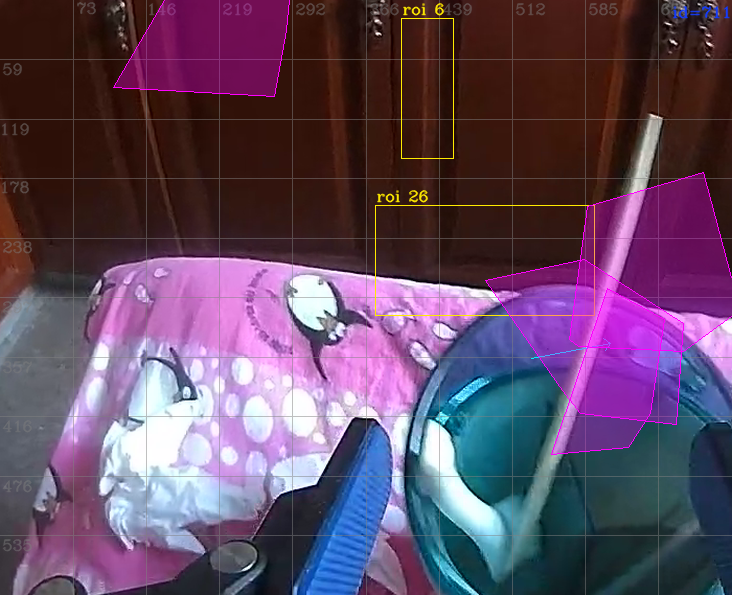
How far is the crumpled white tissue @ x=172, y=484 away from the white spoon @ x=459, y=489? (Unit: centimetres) 15.5 cm
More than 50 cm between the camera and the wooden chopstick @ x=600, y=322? no
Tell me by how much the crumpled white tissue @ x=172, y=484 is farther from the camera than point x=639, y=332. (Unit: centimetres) 7.5 cm
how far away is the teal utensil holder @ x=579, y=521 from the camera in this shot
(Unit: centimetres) 21.6 cm
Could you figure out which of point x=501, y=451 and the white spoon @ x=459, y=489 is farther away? point x=501, y=451
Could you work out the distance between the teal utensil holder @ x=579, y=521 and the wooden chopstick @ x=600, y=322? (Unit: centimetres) 7.4 cm
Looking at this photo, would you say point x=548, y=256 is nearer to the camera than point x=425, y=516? no
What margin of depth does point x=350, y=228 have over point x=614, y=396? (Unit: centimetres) 83.0 cm
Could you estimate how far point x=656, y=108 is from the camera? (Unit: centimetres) 80.9 cm
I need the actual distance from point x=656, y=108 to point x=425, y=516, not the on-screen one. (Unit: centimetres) 80.3 cm
